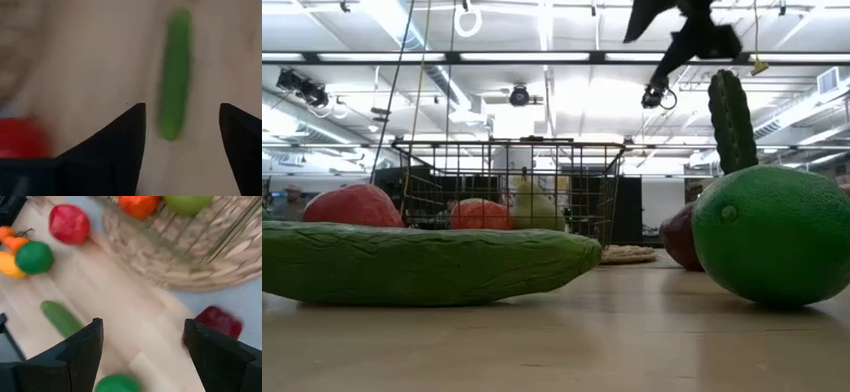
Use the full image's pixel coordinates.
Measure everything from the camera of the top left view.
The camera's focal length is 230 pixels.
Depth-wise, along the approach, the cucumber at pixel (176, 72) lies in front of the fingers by 17.6 centimetres.
